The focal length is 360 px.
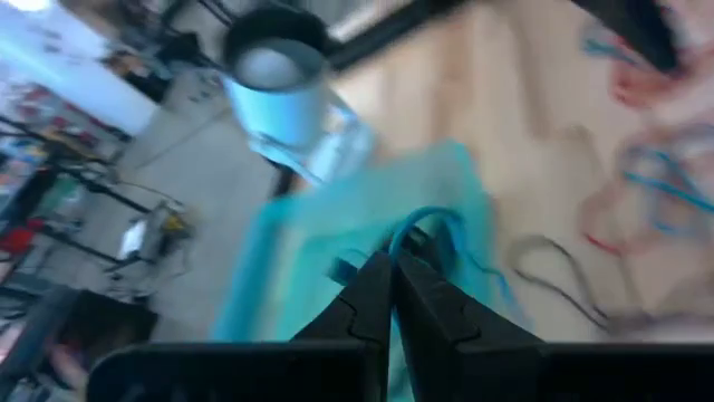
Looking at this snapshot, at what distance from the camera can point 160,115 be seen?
522.0cm

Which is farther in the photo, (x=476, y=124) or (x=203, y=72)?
(x=203, y=72)

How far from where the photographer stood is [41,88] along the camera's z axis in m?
4.488

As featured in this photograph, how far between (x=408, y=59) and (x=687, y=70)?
31.6 centimetres

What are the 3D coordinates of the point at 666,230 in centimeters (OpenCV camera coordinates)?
(18.7, 1.6, 21.8)

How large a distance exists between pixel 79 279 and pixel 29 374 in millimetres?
1711

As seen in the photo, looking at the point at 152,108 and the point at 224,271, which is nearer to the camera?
the point at 224,271

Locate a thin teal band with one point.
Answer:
[423,212]

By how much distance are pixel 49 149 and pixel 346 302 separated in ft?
10.893

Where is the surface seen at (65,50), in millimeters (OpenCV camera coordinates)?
(-3682, -1922, 4466)

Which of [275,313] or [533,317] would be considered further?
[275,313]

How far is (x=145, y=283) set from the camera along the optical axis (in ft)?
9.140

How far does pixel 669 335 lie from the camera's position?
194mm

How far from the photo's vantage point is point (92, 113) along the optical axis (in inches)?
189.51

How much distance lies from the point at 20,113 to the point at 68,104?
0.493 m

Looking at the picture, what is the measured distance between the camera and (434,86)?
17.18 inches

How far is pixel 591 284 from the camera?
0.229 meters

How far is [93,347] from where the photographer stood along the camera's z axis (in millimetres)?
2087
